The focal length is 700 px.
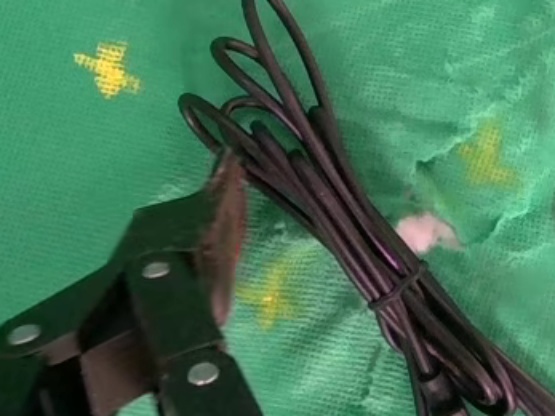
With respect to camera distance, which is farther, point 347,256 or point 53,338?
point 347,256

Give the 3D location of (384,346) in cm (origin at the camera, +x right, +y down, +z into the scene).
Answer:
(2.8, 3.5, 18.1)

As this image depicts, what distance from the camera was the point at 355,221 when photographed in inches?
6.91

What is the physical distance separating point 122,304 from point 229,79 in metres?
0.083

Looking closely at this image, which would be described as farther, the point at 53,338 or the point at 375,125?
the point at 375,125

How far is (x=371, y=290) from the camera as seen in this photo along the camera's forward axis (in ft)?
0.577

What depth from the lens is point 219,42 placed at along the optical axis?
18.1cm

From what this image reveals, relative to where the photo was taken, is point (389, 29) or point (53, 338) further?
point (389, 29)

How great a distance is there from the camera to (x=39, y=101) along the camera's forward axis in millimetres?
182

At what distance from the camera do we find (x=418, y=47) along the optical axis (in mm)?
183

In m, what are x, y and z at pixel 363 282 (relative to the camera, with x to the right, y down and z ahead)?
(0.022, 0.018, 0.176)

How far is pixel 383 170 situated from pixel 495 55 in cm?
4.5

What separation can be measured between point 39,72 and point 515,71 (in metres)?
0.125

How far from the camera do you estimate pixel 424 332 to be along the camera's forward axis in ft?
0.570

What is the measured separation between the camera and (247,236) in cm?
18.3

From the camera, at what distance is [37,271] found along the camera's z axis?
180 millimetres
